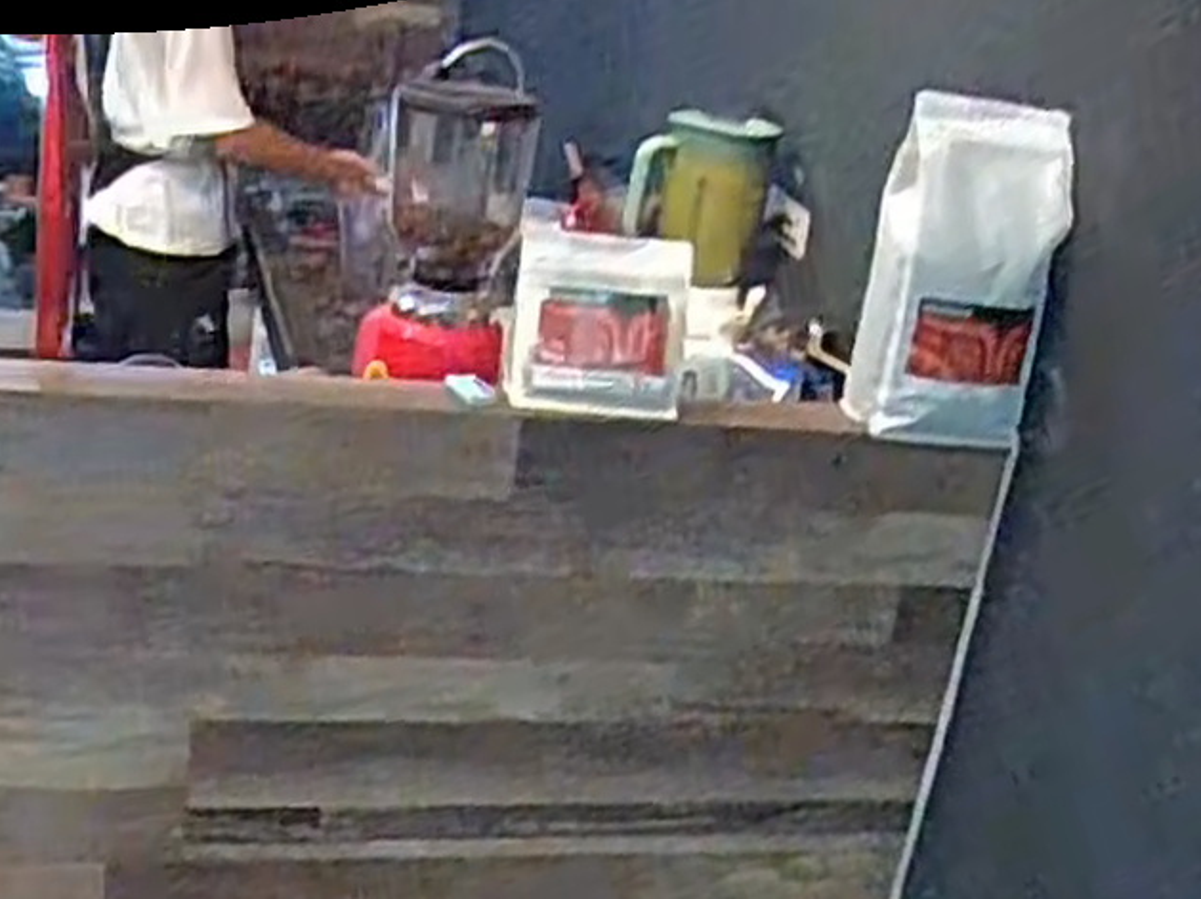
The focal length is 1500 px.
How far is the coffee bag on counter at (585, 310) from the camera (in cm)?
134.7
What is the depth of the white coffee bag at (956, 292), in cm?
135.6
